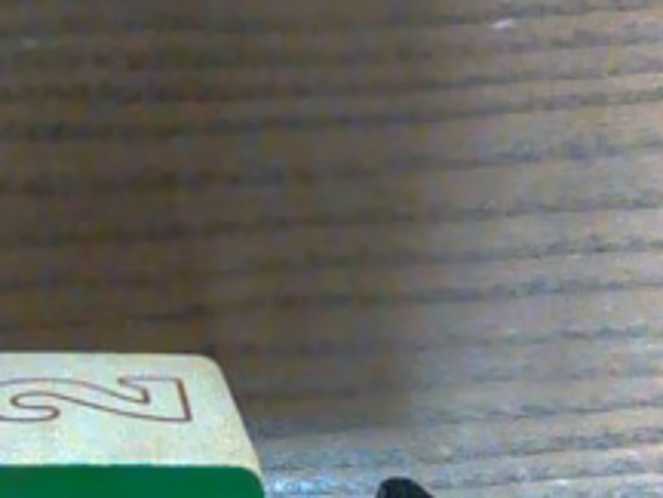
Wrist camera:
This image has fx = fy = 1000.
Q: Work out how far point (x=247, y=278) is from the camera's viewpoint. Measure in cm.
A: 10.9
Q: Work out how far point (x=422, y=247) is from the camera's viewpoint. Measure in cm.
A: 11.3
Q: Work out how far point (x=185, y=358) is from the camera's viewpoint. Measure in cm.
A: 10.5
Q: Work out how far point (x=554, y=434) is from the camera's viewpoint. Measure in cm.
A: 12.1
Q: Work out how far point (x=124, y=102) is from the camera's viewpoint. Measure in cm.
A: 10.2
Q: Work out how far point (x=486, y=63) is from the camera's viewpoint. Measure in cm.
A: 11.0
Q: Distance from point (x=554, y=434) to point (x=247, y=278) (cm)?
A: 4.0
Q: How much distance separates the camera from point (x=290, y=44) (cm)?
A: 10.5
